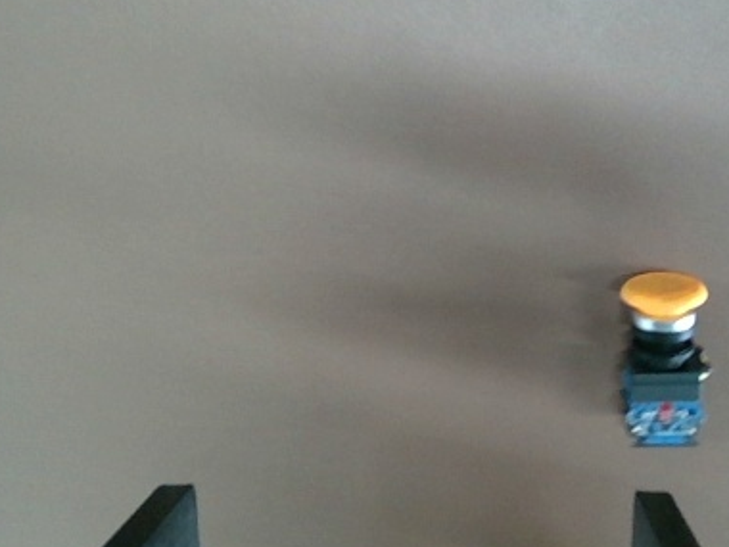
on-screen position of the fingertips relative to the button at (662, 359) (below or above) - below
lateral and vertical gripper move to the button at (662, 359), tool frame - right: 10 cm / down: 2 cm
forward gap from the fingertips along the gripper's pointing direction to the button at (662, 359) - 19 cm
